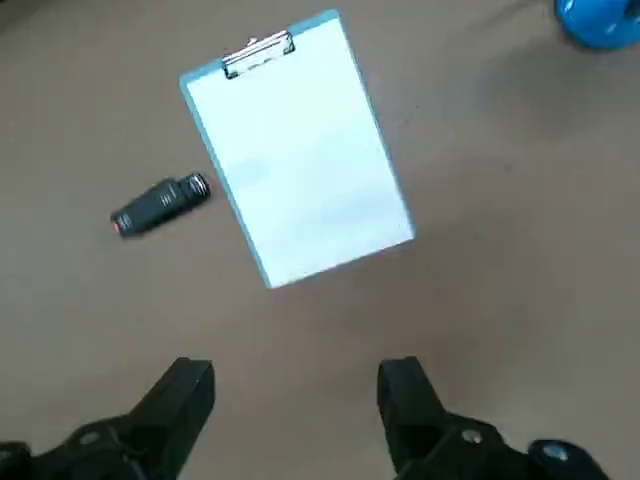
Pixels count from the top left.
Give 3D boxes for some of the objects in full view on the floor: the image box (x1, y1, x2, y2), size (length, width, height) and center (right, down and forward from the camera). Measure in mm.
- black flashlight: [111, 173, 211, 238]; [119, 42, 81]; [-205, -42, 501] mm

